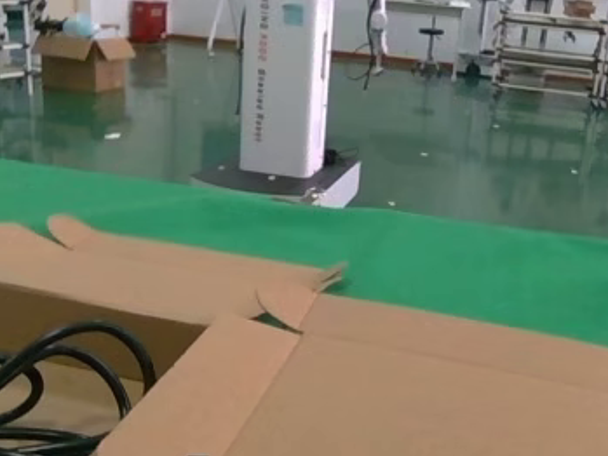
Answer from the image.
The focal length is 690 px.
The surface at (227, 98) or the surface at (131, 160): which one is nearer the camera?
the surface at (131, 160)

The surface at (279, 256) or the surface at (452, 105): which one is nearer the camera?
the surface at (279, 256)

The surface at (366, 195) or the surface at (340, 80): which one is nearer the camera?
the surface at (366, 195)

Where along the depth axis is the surface at (532, 100), counting from the camera?
5.64 m

